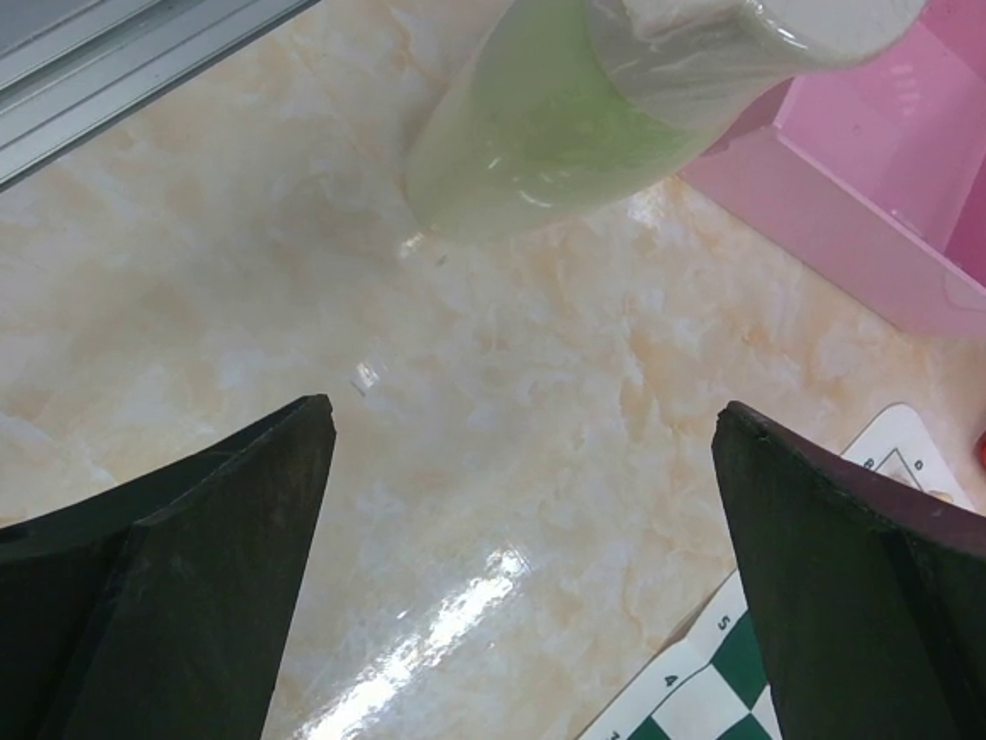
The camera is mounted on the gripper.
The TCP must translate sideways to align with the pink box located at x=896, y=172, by 19.5cm right.
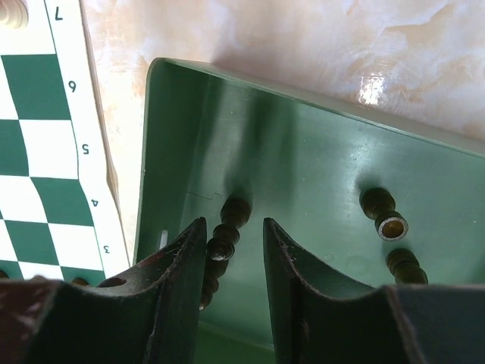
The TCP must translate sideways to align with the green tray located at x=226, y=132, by 0.5cm left.
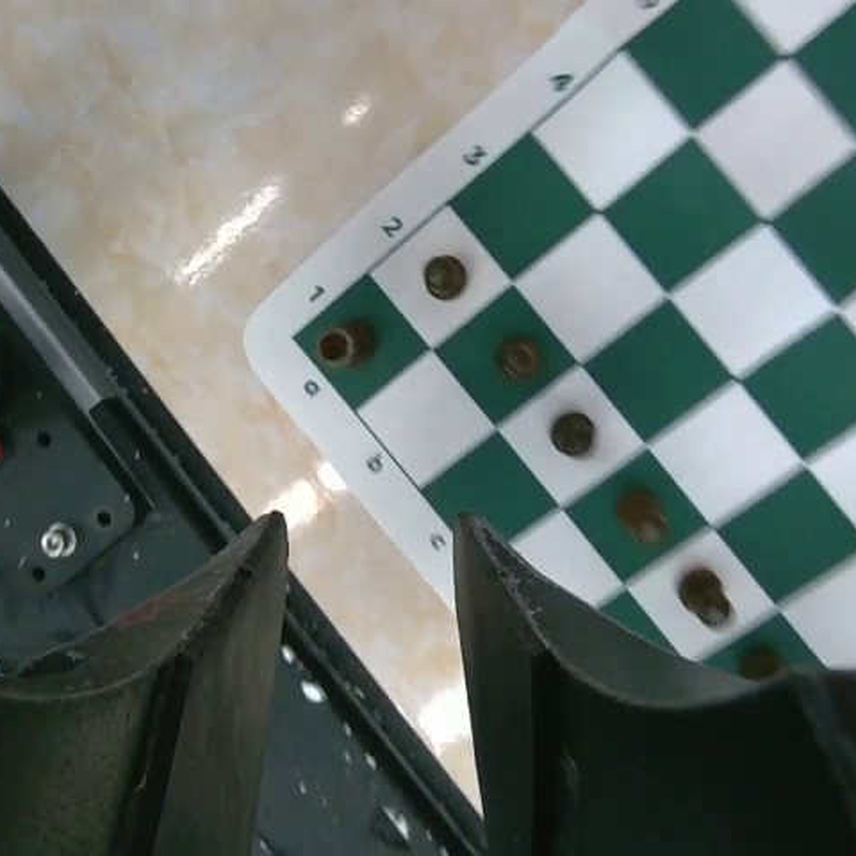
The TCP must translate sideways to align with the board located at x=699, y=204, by 10.8cm right.
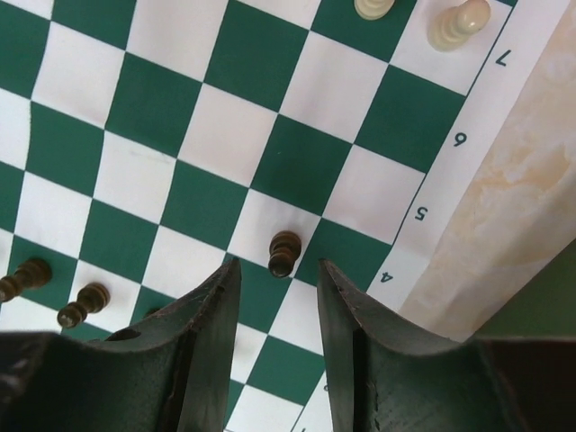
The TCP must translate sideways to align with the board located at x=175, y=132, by 4.9cm left.
